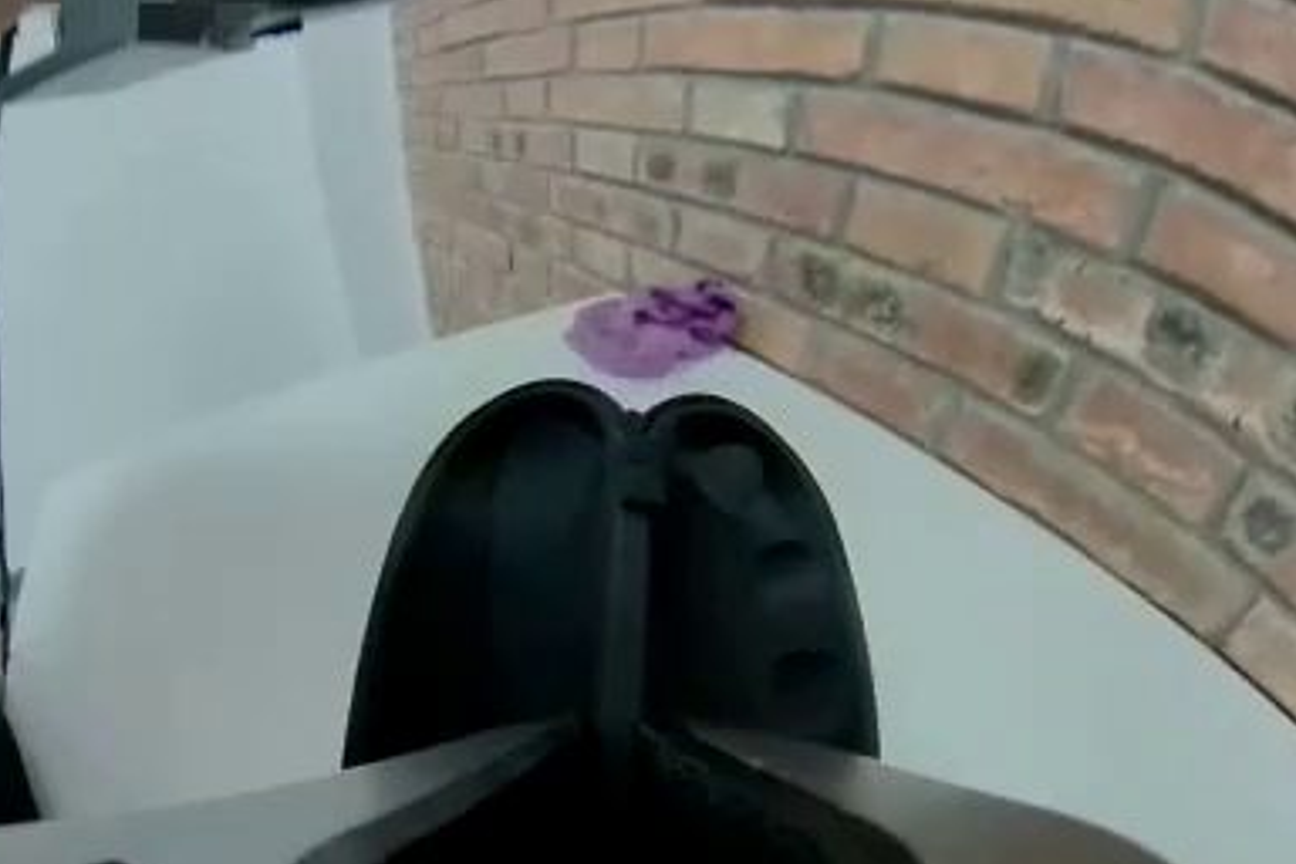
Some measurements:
the purple cloth at (642, 335) camera distance	425 mm
length of the purple cloth at (642, 335)	149 mm
